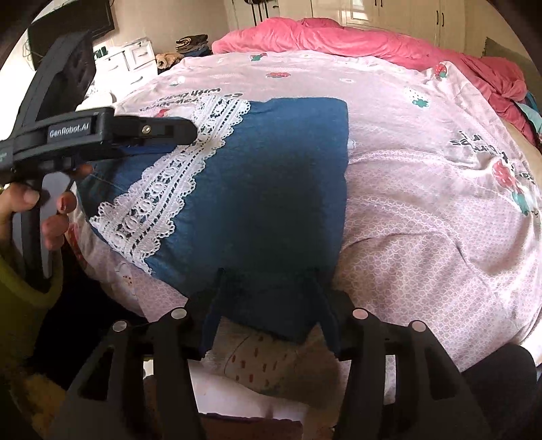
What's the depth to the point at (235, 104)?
Estimated at 204 mm.
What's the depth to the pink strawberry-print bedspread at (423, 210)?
Estimated at 124 mm.
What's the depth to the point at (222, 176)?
Estimated at 157 mm.
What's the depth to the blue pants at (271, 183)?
Estimated at 146 mm.
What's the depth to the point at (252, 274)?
Estimated at 116 mm.
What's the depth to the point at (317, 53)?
Estimated at 475 mm.
